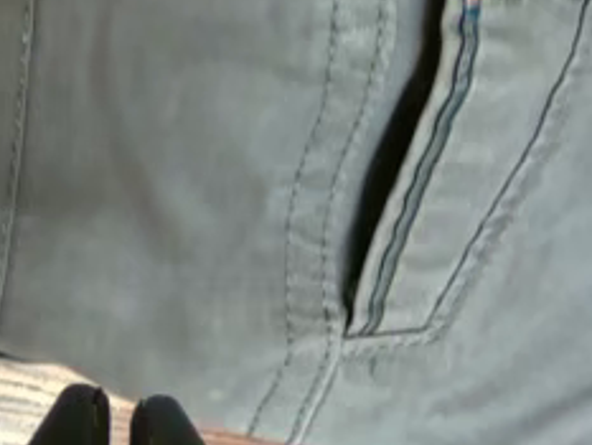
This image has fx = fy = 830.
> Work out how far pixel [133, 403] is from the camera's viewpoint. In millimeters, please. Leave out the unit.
186
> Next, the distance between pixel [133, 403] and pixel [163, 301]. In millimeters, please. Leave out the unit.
26
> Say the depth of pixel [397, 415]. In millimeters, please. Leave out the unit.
214
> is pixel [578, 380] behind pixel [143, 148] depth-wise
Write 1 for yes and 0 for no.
1
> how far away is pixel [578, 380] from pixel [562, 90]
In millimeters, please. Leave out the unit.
78
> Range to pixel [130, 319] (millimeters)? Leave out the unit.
177
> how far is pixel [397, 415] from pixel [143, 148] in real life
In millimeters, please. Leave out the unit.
95
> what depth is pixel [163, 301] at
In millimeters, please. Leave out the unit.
178
